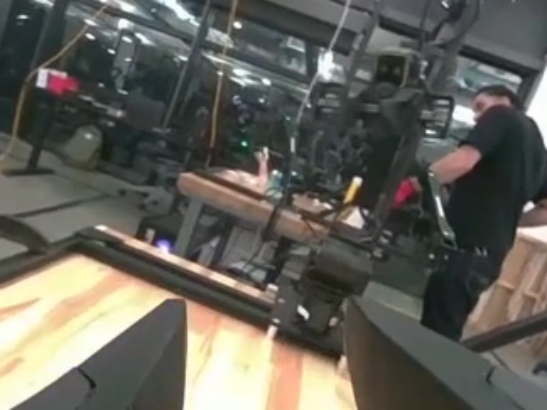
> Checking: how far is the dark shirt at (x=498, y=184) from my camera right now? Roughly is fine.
2.2 m
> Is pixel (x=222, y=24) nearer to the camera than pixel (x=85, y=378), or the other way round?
Pixel (x=85, y=378)
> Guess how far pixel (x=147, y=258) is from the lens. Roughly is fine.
0.8 m
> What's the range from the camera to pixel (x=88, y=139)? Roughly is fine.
4.9 m
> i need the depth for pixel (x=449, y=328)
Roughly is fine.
2.4 m
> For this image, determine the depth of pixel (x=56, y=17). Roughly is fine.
4.8 m
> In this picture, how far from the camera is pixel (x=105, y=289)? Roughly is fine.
0.7 m
